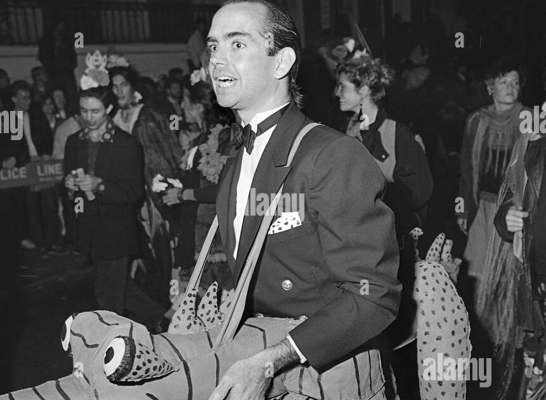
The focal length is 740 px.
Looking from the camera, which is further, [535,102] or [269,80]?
[535,102]

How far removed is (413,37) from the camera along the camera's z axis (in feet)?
8.93

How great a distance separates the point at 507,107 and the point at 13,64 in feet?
5.73

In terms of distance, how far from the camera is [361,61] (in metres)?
2.72

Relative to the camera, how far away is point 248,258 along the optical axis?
165cm

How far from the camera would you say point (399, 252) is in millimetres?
1699

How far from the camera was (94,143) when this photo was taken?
2.73 meters

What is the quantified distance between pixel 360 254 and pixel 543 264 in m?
1.30

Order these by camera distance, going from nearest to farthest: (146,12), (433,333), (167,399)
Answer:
1. (167,399)
2. (433,333)
3. (146,12)

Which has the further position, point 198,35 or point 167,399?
point 198,35

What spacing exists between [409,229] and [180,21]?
3.64 feet

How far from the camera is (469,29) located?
2685mm

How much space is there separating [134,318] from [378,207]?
4.73ft

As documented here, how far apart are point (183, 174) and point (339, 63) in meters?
0.73

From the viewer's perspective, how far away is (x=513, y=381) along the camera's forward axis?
8.68 ft

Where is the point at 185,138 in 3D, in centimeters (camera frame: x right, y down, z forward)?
(-35, -24, 292)

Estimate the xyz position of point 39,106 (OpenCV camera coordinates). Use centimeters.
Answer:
(-82, -33, 260)

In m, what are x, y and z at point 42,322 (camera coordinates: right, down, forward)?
(-0.76, 0.40, 2.40)

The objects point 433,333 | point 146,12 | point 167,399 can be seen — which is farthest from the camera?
point 146,12

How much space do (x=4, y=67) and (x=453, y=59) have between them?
5.14 feet

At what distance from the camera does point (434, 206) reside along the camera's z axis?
2.80 meters

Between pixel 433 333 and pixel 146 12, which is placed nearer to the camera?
pixel 433 333

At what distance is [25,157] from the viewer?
8.23ft
